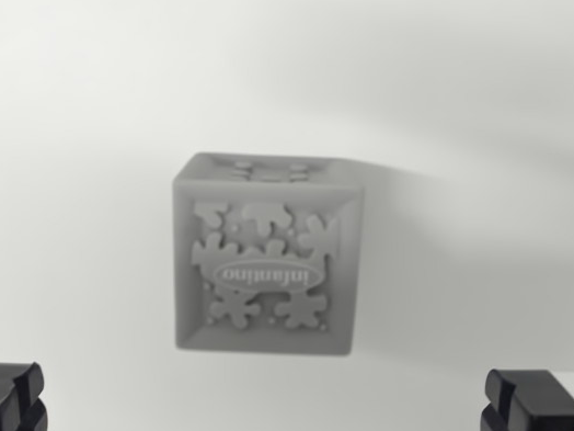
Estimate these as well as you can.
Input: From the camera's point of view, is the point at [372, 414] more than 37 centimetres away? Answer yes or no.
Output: No
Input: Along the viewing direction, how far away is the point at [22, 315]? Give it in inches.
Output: 8.6
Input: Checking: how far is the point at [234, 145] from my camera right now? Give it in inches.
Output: 8.0
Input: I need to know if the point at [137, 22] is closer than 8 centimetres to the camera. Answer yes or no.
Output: No
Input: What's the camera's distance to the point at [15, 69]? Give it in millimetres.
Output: 194
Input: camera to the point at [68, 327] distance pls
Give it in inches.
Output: 8.6
